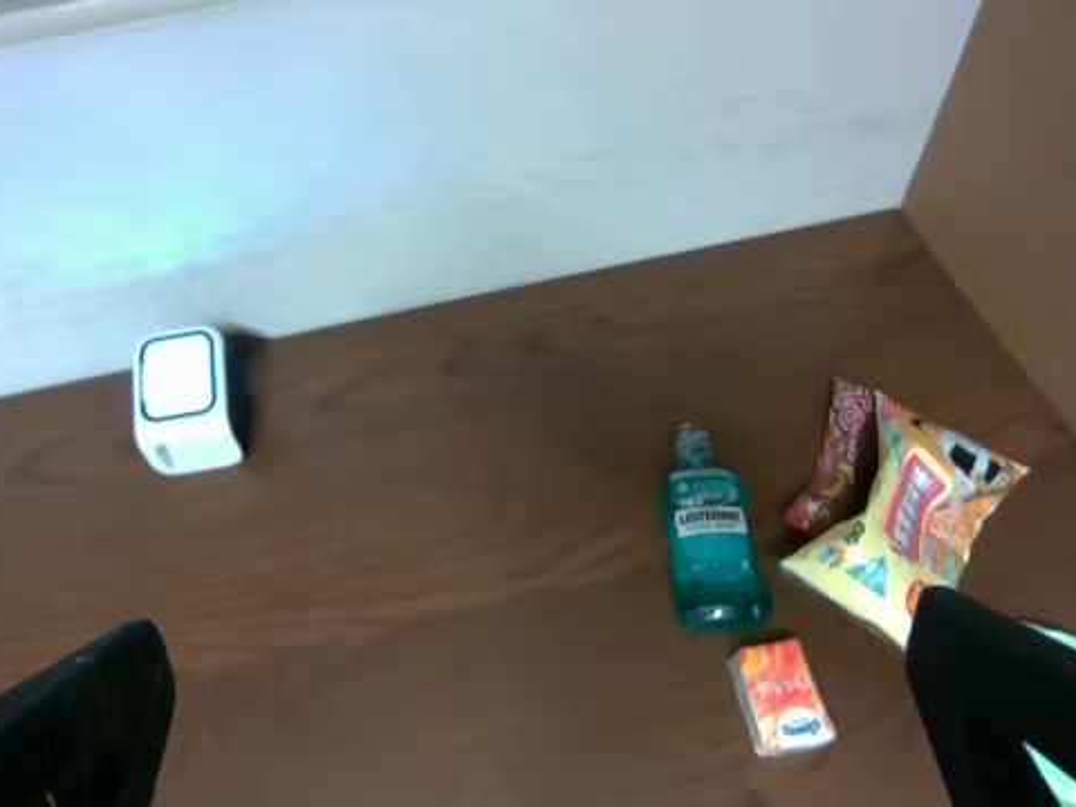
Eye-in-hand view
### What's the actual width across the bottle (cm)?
Around 6.3 cm, I'd say.

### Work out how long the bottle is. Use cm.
17.9 cm end to end.

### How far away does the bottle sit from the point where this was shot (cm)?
The bottle sits about 57.8 cm away.

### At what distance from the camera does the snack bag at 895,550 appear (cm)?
Somewhere near 56.0 cm.

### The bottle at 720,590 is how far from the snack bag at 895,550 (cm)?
I get 13.7 cm.

